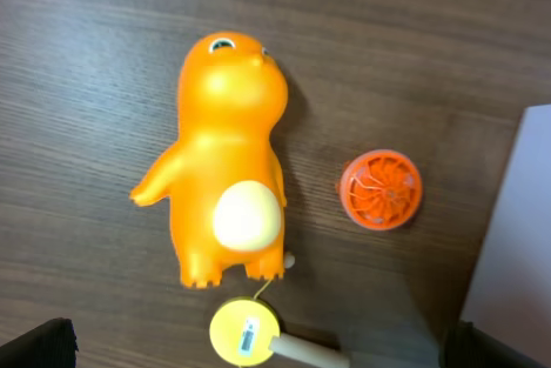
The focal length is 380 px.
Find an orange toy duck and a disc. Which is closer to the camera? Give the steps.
Orange toy duck: pixel (216, 172), depth ~ 20.2 cm
Disc: pixel (244, 327), depth ~ 27.2 cm
Comparison: 20.2 < 27.2
Closer to the camera: orange toy duck
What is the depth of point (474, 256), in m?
0.275
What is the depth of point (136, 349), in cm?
28.2
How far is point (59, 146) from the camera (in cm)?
26.1
